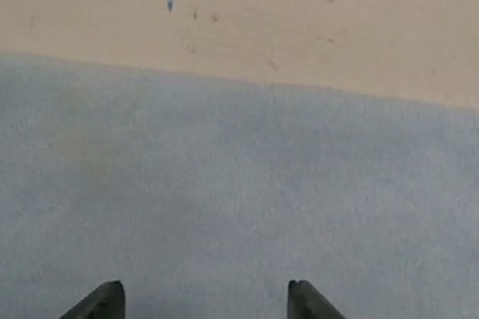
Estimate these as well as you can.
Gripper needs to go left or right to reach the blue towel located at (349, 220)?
Right
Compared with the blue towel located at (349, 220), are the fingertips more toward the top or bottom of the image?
Bottom
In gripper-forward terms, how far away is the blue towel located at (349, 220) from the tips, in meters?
0.068 m
